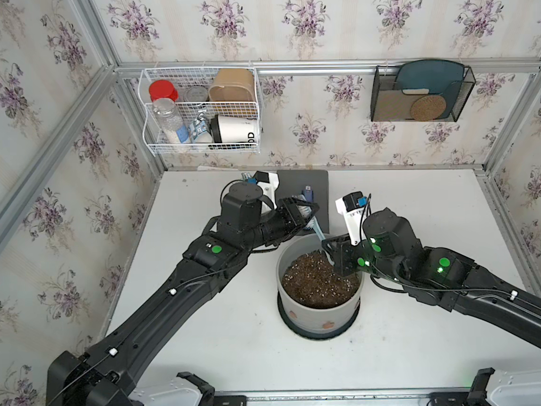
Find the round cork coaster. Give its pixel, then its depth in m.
(425, 107), 0.987 m
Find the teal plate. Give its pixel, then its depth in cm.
(445, 82), 95.3 cm
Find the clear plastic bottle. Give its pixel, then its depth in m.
(168, 121), 0.925 m
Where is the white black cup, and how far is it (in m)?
(225, 129), 0.950 m
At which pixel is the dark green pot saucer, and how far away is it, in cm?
(316, 335), 83.4 cm
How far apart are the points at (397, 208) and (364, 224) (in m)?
0.601
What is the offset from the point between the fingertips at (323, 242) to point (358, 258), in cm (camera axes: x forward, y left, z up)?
-10.6, -5.8, -1.6
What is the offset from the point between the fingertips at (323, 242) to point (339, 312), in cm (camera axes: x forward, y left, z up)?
1.4, -3.2, -14.9
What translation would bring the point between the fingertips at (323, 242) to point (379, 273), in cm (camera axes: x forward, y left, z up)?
-13.4, -8.9, -3.6
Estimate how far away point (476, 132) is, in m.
1.171
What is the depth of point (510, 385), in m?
0.597
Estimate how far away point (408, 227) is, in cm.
51.8
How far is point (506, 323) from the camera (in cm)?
46.5
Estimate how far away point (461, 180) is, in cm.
120.4
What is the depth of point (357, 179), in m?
1.202
